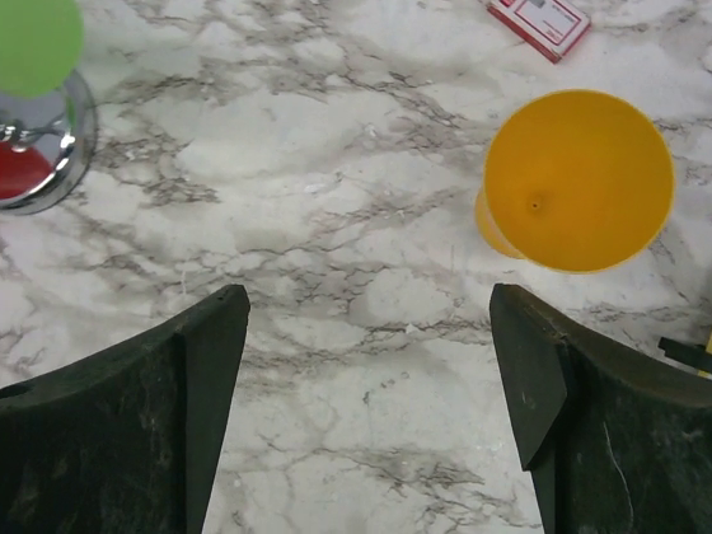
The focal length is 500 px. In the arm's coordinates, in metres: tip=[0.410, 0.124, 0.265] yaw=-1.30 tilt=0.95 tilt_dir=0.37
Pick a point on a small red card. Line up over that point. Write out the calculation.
Small red card: at (538, 13)
Going straight down, the gripper lands at: (422, 274)
Gap right in the image: about 0.090 m
Gap up in the image: about 0.195 m
Image right, in the arm's axes = (cos(yaw), sin(yaw)) = (cos(-1.30), sin(-1.30)) = (0.267, -0.964)
Image up, in the arm's axes = (-sin(yaw), cos(yaw)) = (0.964, 0.267)
Move = gap right * image right + gap up * image up = 0.090 * (0.267, -0.964) + 0.195 * (0.964, 0.267) = (0.212, -0.035) m
Target = tip + move = (0.410, 0.124) + (0.212, -0.035) = (0.622, 0.089) m
Length of the move = sqrt(0.212^2 + (-0.035)^2) = 0.215 m
Lined up to begin with (within 0.02 m)? 0.215 >= 0.02, so no
